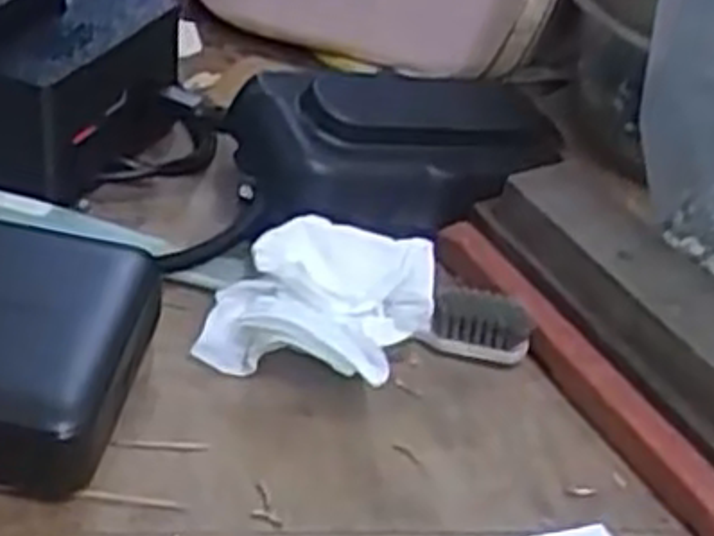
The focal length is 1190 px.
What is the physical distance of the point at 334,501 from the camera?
286 mm

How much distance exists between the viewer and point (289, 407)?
312 millimetres

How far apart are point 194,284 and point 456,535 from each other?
0.354 ft

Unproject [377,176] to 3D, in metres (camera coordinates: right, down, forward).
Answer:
(0.006, -0.027, 0.349)

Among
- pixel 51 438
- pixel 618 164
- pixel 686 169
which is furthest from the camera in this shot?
pixel 618 164

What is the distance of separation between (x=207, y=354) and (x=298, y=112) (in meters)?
0.08

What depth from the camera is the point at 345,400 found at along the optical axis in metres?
0.32

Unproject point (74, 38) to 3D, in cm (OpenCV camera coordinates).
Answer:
(-8.5, -6.9, 35.8)

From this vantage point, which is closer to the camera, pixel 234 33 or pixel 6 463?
pixel 6 463

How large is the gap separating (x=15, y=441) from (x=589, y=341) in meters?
0.15

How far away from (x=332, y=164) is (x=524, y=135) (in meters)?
0.07

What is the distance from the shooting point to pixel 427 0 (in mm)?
425

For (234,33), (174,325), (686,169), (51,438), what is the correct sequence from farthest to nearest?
(234,33), (686,169), (174,325), (51,438)

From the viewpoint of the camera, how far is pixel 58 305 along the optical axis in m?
0.29

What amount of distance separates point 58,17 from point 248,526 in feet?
0.58

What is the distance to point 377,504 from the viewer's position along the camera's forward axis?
0.938 ft

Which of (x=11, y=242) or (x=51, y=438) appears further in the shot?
(x=11, y=242)

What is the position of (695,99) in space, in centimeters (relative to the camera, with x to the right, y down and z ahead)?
(9.7, -4.8, 34.8)

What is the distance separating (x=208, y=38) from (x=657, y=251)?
203mm

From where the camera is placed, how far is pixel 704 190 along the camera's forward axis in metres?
0.36

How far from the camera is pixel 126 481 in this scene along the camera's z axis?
285 millimetres

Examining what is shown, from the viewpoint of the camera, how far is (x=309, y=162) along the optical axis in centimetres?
33.8

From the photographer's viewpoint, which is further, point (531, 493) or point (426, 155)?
point (426, 155)
